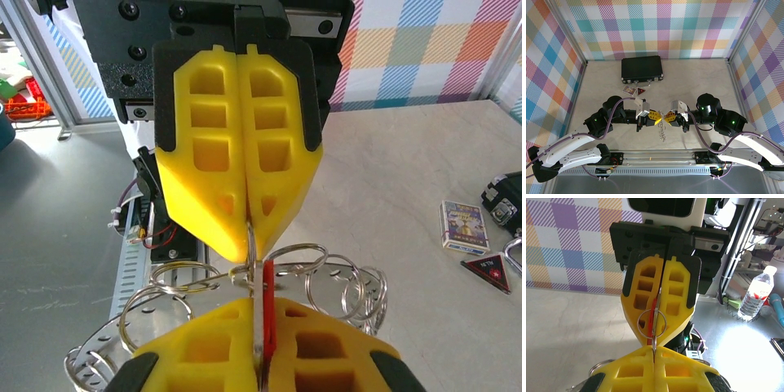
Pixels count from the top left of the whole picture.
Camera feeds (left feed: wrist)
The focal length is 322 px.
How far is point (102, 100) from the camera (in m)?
0.71
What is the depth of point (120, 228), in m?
0.53
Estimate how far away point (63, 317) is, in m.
0.43
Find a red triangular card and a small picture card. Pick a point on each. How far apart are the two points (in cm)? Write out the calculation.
Red triangular card: at (490, 269), depth: about 46.1 cm
Small picture card: at (463, 224), depth: about 50.3 cm
Gap across the image: about 6.3 cm
Depth gap = 50.3 - 46.1 = 4.2 cm
Total distance = sqrt(gap across the image^2 + depth gap^2) = sqrt(6.3^2 + 4.2^2) = 7.6 cm
